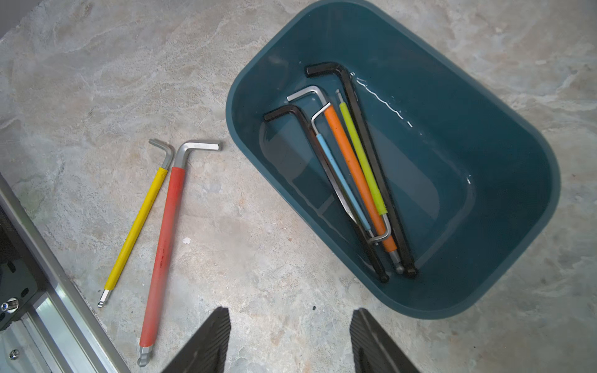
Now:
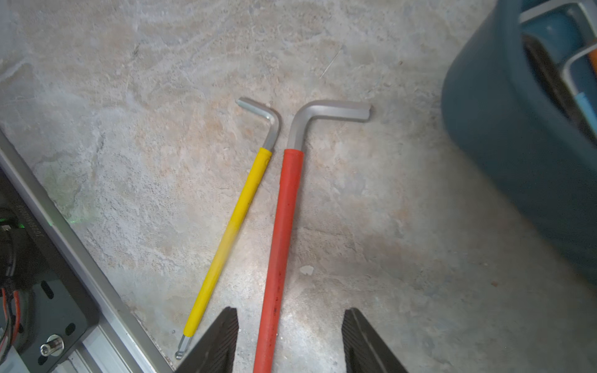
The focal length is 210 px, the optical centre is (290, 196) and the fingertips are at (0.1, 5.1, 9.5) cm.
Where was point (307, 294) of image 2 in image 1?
[186, 256]
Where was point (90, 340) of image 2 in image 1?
[38, 303]
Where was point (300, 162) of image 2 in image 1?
[181, 175]
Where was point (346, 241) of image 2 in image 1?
[210, 221]
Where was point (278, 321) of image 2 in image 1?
[167, 275]
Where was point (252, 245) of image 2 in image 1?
[154, 227]
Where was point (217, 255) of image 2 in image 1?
[129, 235]
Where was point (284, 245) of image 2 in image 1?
[170, 224]
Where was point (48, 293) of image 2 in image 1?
[12, 268]
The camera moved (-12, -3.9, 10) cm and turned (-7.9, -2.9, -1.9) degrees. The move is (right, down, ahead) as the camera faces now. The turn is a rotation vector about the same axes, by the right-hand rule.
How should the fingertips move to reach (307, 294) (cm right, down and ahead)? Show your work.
Same point in image 1: (186, 256)
Lens distortion: small
Corrected for the turn = (186, 256) rotated by (7.9, 2.9, 1.9) degrees = (200, 222)
Disparity in x = 200 - 307 = -107 px
Pixels from centre = 200 - 290 = -90 px
Depth = (focal length * move right - pixels from centre * move ahead) / disparity = (210 * (-12) - (-90) * 10) / (-107) = (-2520 - (-900)) / (-107) = -1620 / (-107) = 15.1 cm
Right of the camera ≈ 1.2 cm
Down from the camera ≈ 6.6 cm
Offset = (right, down, depth) - fingertips = (1.2, 6.6, 15.1) - (0.1, 5.1, 9.5) = (1.1, 1.5, 5.6) cm
Between the fingers? no
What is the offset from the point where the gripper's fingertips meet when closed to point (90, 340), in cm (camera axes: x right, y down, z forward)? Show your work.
Same point in image 1: (38, 303)
Lens distortion: small
Corrected for the turn = (38, 303) rotated by (7.9, 2.9, 1.9) degrees = (72, 257)
Disparity in y = 257 - 340 = -83 px
Pixels from centre = 257 - 196 = 61 px
Depth = (focal length * move down - pixels from centre * move ahead) / disparity = (210 * (-3.9) - 61 * 10) / (-83) = (-819 - 610) / (-83) = -1429 / (-83) = 17.2 cm
Right of the camera ≈ -16.5 cm
Down from the camera ≈ 11.0 cm
Offset = (right, down, depth) - fingertips = (-16.5, 11.0, 17.2) - (0.1, 5.1, 9.5) = (-16.6, 5.9, 7.7) cm
Between the fingers? no
